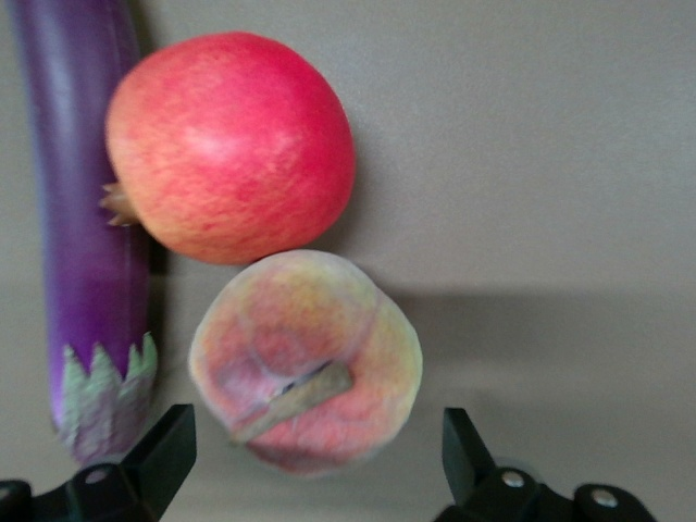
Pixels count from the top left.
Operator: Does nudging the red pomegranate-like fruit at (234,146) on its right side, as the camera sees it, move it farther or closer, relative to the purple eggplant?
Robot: Closer
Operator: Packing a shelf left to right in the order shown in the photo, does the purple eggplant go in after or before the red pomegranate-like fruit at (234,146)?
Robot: Before
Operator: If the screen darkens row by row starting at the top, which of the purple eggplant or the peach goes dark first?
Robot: The purple eggplant
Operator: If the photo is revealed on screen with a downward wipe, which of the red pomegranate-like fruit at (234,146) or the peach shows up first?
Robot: The red pomegranate-like fruit
